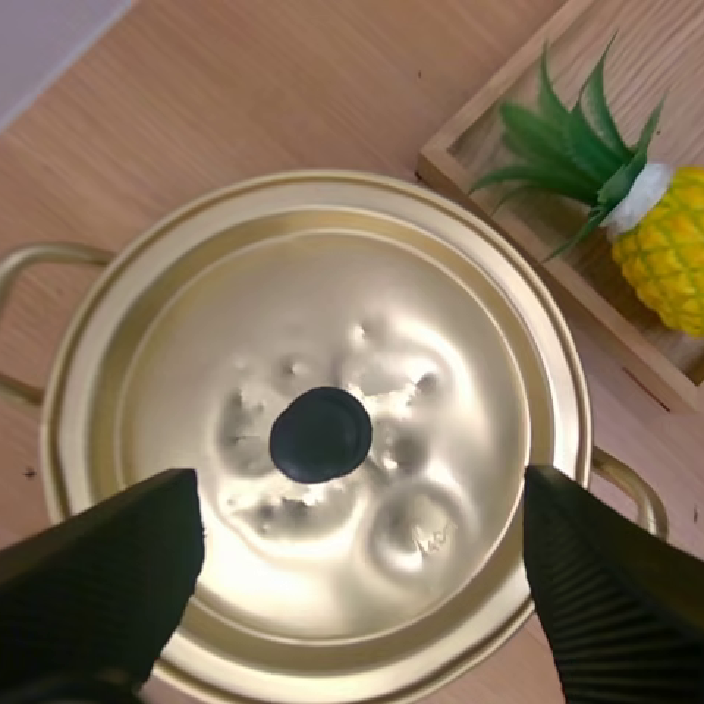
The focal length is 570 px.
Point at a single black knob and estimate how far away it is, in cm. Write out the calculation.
Location: (323, 436)
Endpoints: (308, 390), (331, 480)
Apparent size = sqrt((331 - 308)**2 + (480 - 390)**2) = 93 px
True size ~ 2.6 cm
Depth = focal length * true size / apparent size = 570 * 2.6 / 93 = 15.9 cm
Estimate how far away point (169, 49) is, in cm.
25.9
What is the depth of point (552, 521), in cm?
9.7
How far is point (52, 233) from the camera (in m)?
0.251
